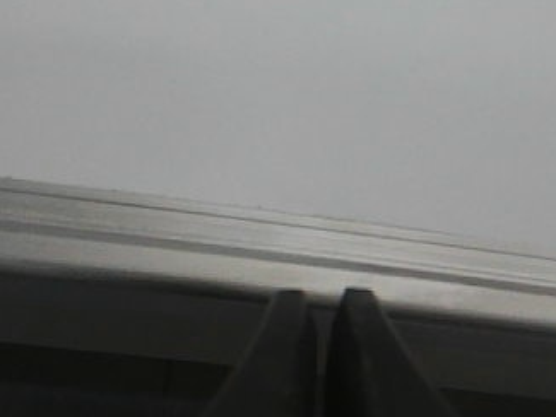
How far back from the lens is pixel column 5, row 250 in inches? Number only. 7.1
How far back from the lens is pixel column 339, row 279 in inches? Number only. 7.4
How far back from the lens is pixel column 469, row 325 in inches? Number only. 7.5
